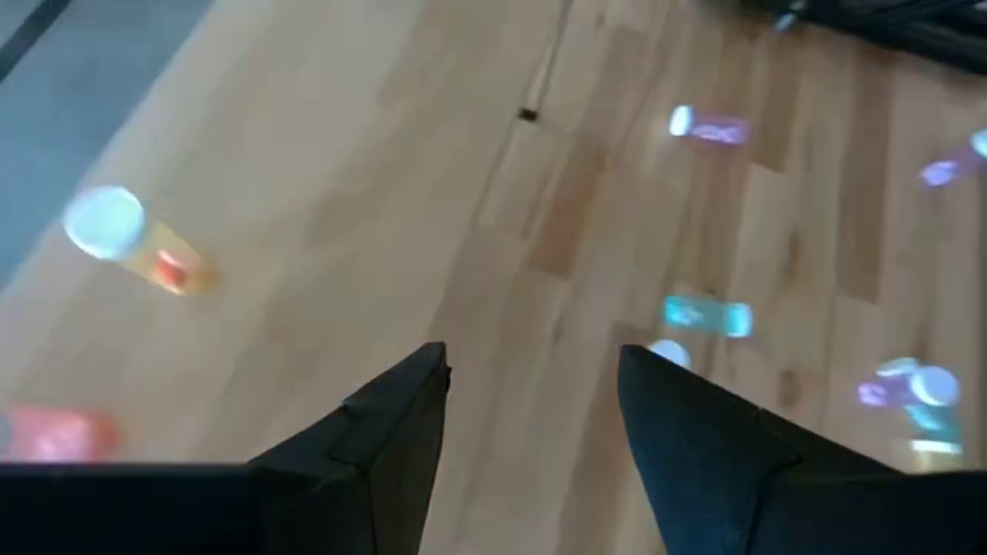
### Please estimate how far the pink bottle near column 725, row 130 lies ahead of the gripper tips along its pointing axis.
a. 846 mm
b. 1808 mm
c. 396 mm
c.

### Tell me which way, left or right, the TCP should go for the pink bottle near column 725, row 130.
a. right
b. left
a.

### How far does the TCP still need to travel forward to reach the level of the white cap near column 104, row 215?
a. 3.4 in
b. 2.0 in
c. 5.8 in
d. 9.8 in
a.

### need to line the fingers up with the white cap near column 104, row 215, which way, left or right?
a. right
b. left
b.

